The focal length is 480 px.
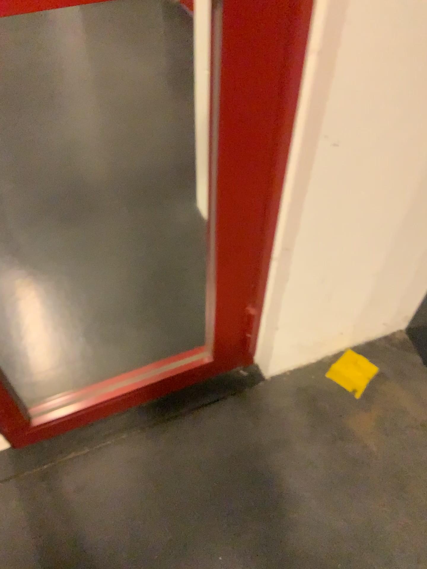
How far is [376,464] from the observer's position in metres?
1.22

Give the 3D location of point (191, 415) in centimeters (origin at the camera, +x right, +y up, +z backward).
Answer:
(-6, -37, -129)

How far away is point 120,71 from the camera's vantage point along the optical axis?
8.16 feet

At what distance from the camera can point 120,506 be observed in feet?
3.73

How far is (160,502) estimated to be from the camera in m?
1.15

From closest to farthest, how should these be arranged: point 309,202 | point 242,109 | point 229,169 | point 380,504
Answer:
point 242,109 → point 229,169 → point 309,202 → point 380,504

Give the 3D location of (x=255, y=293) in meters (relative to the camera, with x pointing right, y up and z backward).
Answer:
(0.10, -0.03, -1.12)

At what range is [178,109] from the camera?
7.46 ft

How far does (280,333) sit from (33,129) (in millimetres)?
1583

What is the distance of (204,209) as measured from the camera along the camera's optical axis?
1.41 meters

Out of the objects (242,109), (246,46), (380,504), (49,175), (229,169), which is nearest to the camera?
(246,46)

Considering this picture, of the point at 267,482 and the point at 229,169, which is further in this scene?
the point at 267,482

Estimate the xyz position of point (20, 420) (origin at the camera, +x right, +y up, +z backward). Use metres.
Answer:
(-0.48, -0.35, -1.20)

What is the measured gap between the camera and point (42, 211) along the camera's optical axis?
1816 millimetres

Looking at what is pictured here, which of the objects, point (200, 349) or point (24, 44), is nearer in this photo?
point (200, 349)

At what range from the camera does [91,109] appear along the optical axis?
2.27 meters

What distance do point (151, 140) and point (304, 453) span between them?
1.47m

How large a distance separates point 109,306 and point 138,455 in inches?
19.5

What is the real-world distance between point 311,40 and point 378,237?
1.62 ft

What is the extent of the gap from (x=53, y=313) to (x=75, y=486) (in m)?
0.55

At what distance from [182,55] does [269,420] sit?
212cm

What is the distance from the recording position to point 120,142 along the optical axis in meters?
2.10

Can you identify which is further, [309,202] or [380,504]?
[380,504]
